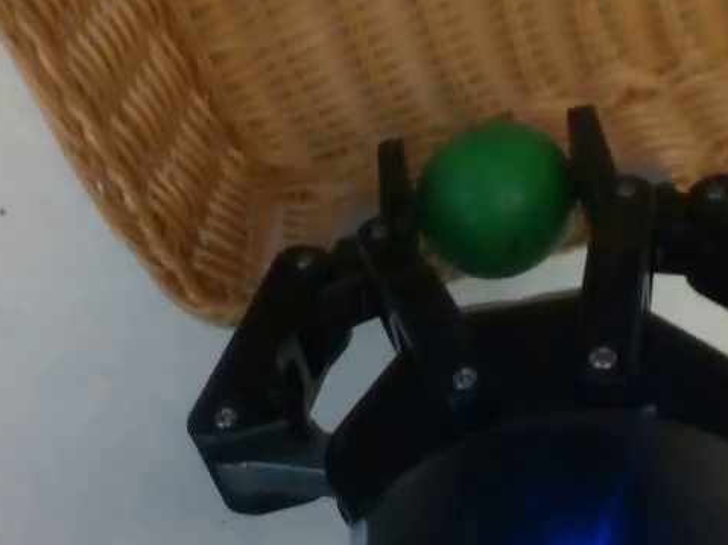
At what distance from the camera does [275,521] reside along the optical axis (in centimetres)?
45.8

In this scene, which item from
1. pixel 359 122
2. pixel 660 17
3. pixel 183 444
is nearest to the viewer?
pixel 660 17

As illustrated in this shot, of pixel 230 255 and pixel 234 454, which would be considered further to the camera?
pixel 230 255

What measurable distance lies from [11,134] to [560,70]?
204mm

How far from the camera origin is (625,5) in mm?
308

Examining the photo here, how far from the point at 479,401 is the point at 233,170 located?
22.2 cm

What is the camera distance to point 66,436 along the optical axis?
43.6cm

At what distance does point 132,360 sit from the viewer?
41.0cm

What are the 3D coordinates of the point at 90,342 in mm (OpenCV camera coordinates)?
(-119, 31, 406)

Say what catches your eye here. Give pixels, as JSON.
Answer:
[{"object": "green ball", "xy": [496, 199]}]

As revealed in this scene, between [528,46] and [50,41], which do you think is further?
[528,46]

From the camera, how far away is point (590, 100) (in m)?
0.321

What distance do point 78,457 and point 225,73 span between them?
0.215 meters

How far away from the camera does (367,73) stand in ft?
1.061

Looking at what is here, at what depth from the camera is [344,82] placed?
0.325 meters

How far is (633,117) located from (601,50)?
2.5 cm

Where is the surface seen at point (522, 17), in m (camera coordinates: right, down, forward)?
(0.053, -0.085, 0.311)

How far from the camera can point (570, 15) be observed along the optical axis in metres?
0.310
